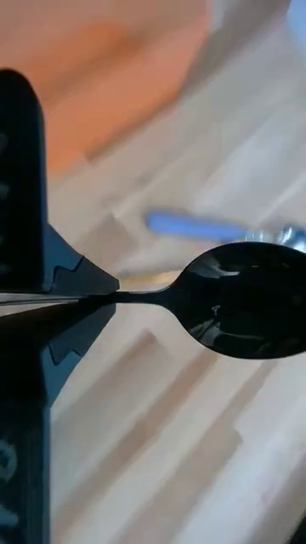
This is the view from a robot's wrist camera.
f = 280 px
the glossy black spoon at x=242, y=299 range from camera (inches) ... 3.8
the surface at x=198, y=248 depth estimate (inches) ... 9.4
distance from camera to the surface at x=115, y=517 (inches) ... 7.4
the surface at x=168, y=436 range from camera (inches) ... 8.0
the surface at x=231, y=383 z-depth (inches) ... 8.6
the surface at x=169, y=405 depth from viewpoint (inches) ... 8.2
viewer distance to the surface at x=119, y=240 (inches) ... 9.0
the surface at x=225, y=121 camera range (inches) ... 10.7
